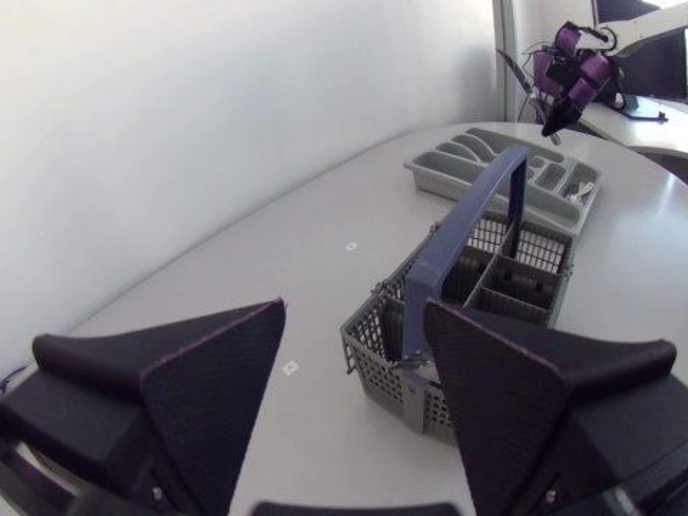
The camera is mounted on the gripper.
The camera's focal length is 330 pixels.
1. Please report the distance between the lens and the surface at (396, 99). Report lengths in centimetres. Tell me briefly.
The surface at (396, 99) has a depth from the camera of 85.9 centimetres.
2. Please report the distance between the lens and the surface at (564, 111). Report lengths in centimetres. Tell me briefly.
The surface at (564, 111) has a depth from the camera of 41.8 centimetres.
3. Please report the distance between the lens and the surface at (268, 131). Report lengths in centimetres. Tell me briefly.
The surface at (268, 131) has a depth from the camera of 64.6 centimetres.
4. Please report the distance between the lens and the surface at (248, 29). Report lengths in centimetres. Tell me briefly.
The surface at (248, 29) has a depth from the camera of 51.1 centimetres.
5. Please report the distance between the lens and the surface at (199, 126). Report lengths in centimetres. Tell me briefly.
The surface at (199, 126) has a depth from the camera of 54.3 centimetres.
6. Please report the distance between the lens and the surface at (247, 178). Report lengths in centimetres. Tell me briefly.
The surface at (247, 178) has a depth from the camera of 65.9 centimetres.
